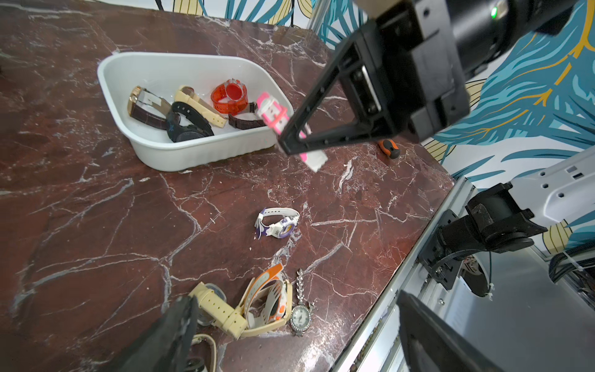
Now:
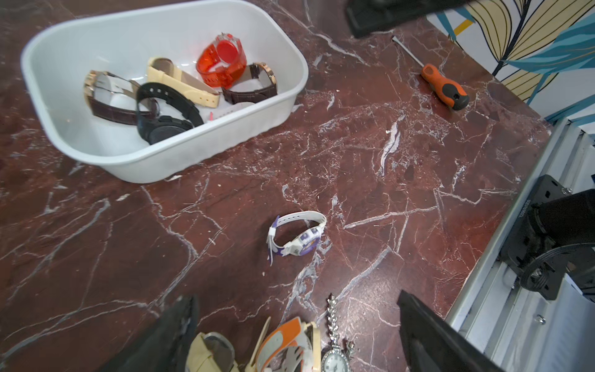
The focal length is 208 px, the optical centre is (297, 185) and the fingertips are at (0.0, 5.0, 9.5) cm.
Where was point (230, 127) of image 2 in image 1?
[234, 141]
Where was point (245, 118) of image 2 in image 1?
[246, 136]
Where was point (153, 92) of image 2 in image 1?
[178, 109]
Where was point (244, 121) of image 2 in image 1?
[244, 139]
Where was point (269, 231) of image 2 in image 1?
[258, 216]
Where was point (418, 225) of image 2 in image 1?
[363, 230]
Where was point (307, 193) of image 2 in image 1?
[285, 197]
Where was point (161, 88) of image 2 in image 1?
[185, 107]
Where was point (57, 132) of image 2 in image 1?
[120, 117]
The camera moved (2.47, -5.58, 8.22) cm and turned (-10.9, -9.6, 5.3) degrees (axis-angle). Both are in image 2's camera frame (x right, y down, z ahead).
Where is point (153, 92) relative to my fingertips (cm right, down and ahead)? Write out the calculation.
Same point in image 1: (178, 109)
Lens distortion: small
Without the rotation = (178, 109) rotated by (10.9, 9.6, -5.3) degrees = (205, 79)
Disparity in x = 205 - 153 = 52 px
Pixels from centre = 205 - 297 = -92 px
Depth = (focal length · move right - pixels from centre · move ahead) / disparity = (208 · 2.47 - (-92) · 8.22) / 52 = (513.76 - (-756.24)) / 52 = 1270 / 52 = 24.4 cm
Right of the camera ≈ -16.9 cm
Down from the camera ≈ -10.1 cm
From the fingertips = (right, down, depth) - fingertips = (-16.9, -10.1, 24.4) - (0.0, 5.0, 9.5) = (-16.9, -15.1, 14.9) cm
Between the fingers? no
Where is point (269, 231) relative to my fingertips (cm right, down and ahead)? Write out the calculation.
Same point in image 1: (258, 216)
Lens distortion: small
Without the rotation = (258, 216) rotated by (10.9, 9.6, -5.3) degrees = (295, 178)
Disparity in y = 178 - 231 = -53 px
Pixels from centre = 178 - 185 = -7 px
Depth = (focal length · move down - pixels from centre · move ahead) / disparity = (208 · (-5.58) - (-7) · 8.22) / (-53) = (-1160.64 - (-57.54)) / (-53) = -1103.1 / (-53) = 20.8 cm
Right of the camera ≈ -2.8 cm
Down from the camera ≈ 4.3 cm
From the fingertips = (right, down, depth) - fingertips = (-2.8, 4.3, 20.8) - (0.0, 5.0, 9.5) = (-2.8, -0.7, 11.3) cm
Between the fingers? no
